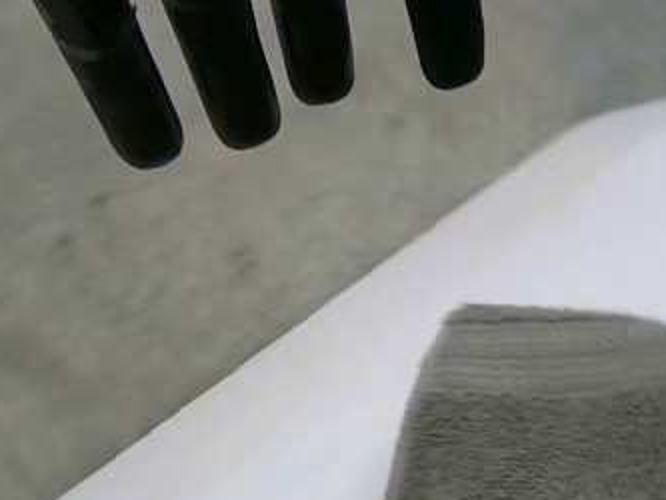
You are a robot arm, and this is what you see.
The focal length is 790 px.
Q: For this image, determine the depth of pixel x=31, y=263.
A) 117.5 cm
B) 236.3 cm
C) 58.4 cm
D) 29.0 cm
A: C
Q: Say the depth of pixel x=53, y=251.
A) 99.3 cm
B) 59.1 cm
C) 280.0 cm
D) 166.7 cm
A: B
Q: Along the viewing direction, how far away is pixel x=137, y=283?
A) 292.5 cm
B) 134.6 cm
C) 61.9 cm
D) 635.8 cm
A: C
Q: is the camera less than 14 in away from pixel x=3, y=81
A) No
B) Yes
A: A
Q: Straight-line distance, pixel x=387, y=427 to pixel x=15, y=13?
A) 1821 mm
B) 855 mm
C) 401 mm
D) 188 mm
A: C
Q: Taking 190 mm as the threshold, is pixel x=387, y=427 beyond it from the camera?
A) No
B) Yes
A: B
